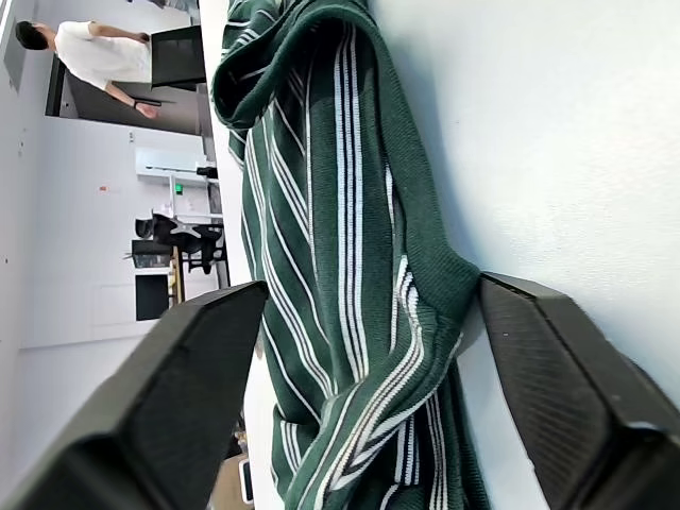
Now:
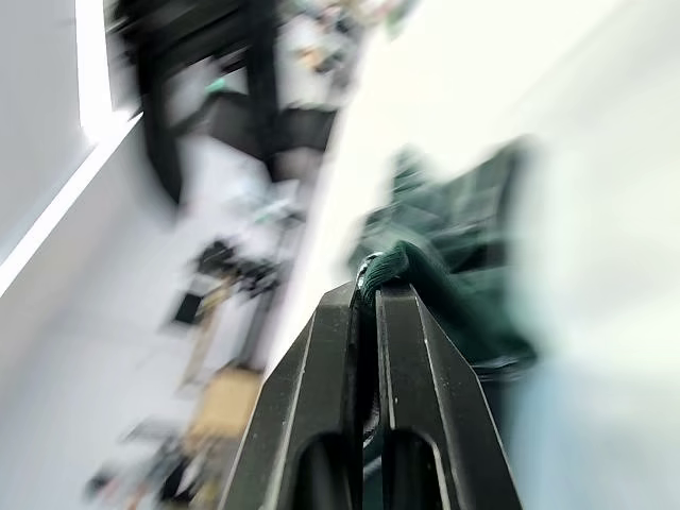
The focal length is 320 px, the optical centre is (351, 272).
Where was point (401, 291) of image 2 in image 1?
on the gripper
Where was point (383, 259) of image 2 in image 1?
moved
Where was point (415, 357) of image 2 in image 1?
on the gripper
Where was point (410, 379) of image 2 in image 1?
on the gripper
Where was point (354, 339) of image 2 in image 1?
on the gripper
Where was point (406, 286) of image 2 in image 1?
on the gripper
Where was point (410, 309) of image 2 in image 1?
on the gripper
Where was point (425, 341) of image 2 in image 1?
on the gripper
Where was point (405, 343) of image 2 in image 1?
on the gripper
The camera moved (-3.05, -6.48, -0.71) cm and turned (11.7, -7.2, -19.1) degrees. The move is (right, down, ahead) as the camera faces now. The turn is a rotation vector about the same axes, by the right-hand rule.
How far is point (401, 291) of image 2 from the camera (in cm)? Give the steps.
Same point in image 1: it moves with the camera, so can't triangulate
Depth by eye ≈ 7.7 cm
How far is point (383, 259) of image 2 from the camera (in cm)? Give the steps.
Same point in image 1: it moved, so can't triangulate
Depth by eye ≈ 8.6 cm
